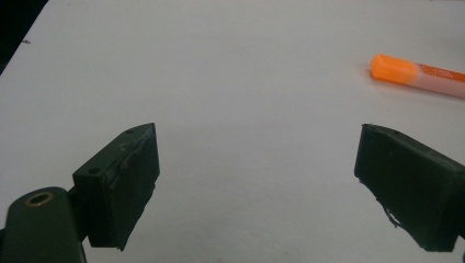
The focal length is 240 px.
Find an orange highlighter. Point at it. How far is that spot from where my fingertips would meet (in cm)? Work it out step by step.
Where the fingertips would meet: pixel (253, 135), depth: about 11.2 cm
Orange highlighter: pixel (416, 75), depth: about 23.0 cm
Ahead = object depth - fingertip depth = 23.0 - 11.2 = 11.8 cm
Right of the fingertips: about 16.9 cm
Down from the fingertips: about -5.7 cm
Total distance = sqrt(ahead^2 + right^2 + down^2) = sqrt(11.8^2 + 16.9^2 + (-5.7)^2) = 21.4 cm
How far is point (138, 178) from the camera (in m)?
0.077
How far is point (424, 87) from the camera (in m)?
0.234
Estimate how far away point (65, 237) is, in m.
0.048
